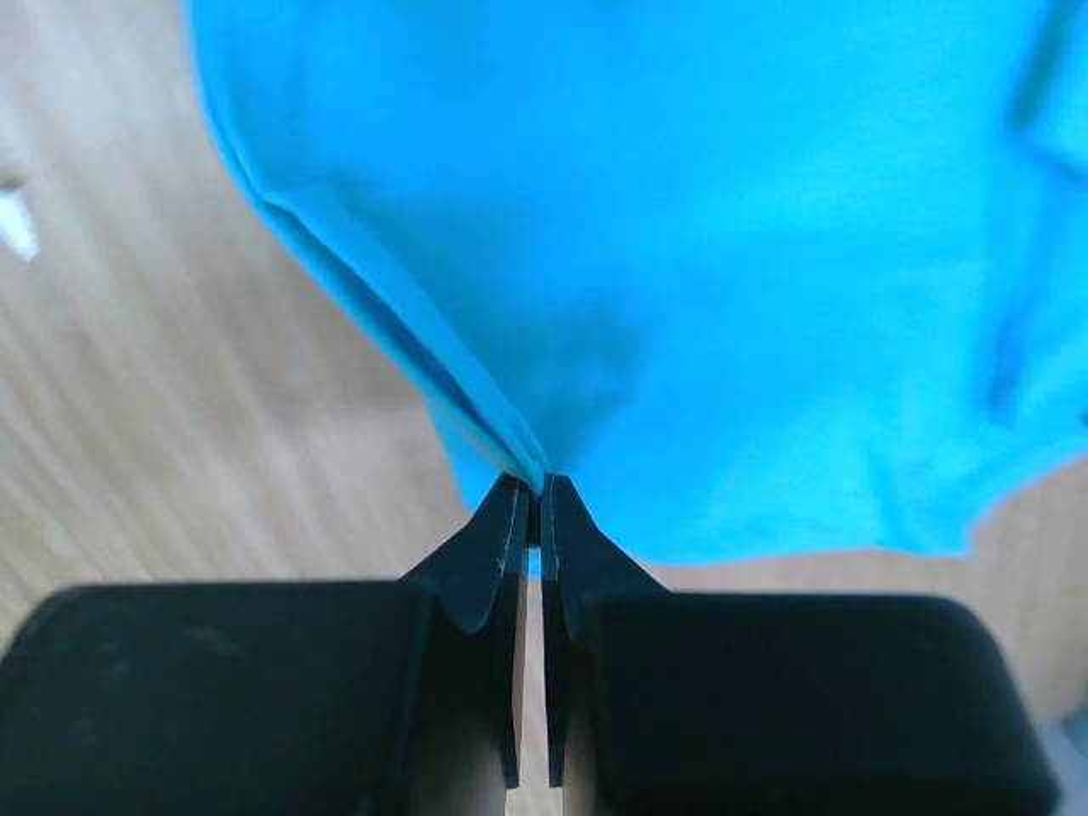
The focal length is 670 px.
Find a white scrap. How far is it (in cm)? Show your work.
Position in the image: (17, 225)
Opposite edges: (5, 189), (25, 259)
Size in the image = √((25 − 5)² + (259 − 189)²) = 73 px
Actual size ≈ 1.5 cm
Depth = focal length × actual size / size in the image = 670 × 1.5 / 73 = 13.8 cm
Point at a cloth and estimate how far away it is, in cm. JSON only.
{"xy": [735, 264], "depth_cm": 19.7}
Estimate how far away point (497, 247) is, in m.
0.178
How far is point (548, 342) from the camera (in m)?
0.194
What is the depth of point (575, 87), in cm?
16.4
